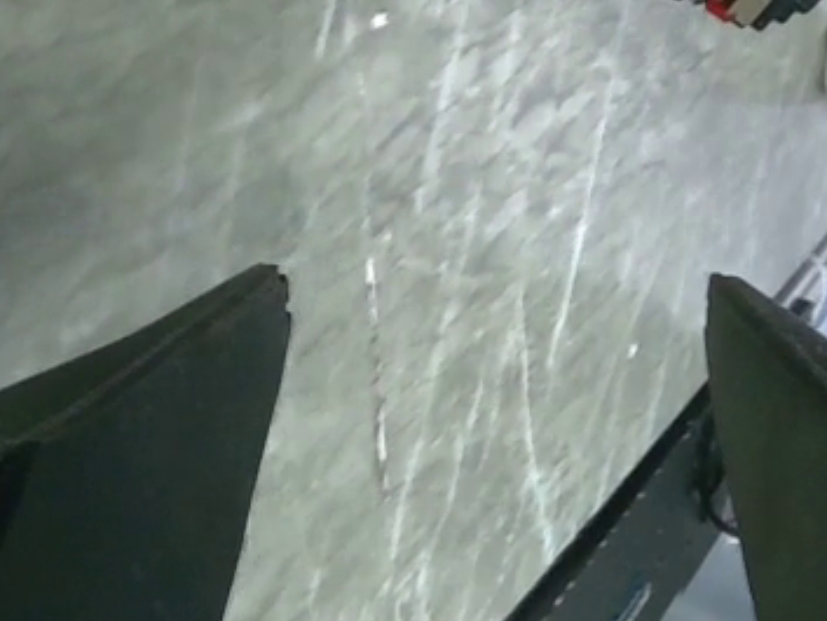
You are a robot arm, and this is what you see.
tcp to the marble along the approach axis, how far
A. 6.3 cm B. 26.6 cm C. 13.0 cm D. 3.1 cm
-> A.
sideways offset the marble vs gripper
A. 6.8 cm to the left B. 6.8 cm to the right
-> A.
